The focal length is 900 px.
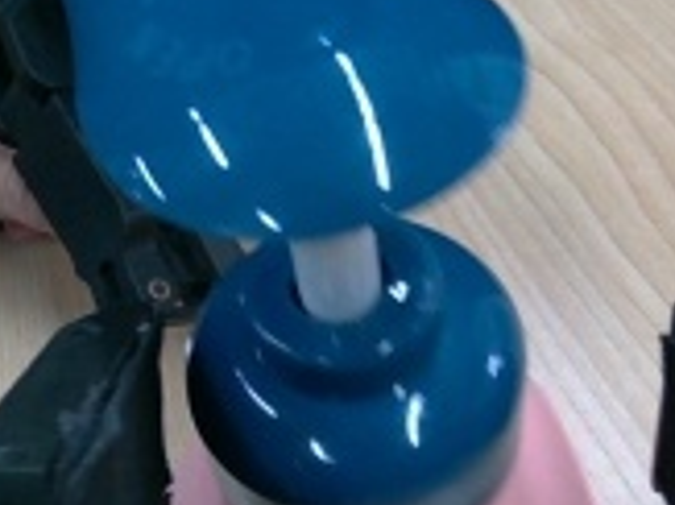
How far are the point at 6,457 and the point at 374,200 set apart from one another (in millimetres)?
35

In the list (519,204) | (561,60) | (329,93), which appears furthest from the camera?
(561,60)

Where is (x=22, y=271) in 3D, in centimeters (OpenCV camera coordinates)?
(-10.1, 0.6, 28.8)

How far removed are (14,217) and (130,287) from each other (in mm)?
50

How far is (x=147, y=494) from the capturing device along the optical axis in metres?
0.089

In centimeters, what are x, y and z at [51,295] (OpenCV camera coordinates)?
(-8.9, 1.4, 28.0)

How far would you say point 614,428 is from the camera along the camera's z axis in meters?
0.228

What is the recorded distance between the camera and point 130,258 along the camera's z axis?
0.666ft

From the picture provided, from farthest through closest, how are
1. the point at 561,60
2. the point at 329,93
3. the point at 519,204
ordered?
the point at 561,60
the point at 519,204
the point at 329,93

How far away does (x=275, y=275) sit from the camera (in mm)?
85

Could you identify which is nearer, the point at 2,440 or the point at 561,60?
the point at 2,440

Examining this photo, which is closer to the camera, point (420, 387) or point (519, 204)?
point (420, 387)

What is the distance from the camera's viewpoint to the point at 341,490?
0.267 feet

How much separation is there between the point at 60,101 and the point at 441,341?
14.2cm

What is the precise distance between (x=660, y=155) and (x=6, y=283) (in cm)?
21.2

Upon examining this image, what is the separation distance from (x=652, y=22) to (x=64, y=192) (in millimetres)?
226

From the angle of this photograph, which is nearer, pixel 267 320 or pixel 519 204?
pixel 267 320

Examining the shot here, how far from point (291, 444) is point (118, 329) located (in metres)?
0.024

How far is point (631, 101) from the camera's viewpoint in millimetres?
307

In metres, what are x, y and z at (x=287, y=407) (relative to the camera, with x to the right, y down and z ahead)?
(-0.005, 0.015, 0.083)

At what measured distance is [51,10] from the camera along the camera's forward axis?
0.205 metres

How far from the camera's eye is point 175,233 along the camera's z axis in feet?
0.680

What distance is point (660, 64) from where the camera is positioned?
1.041 feet
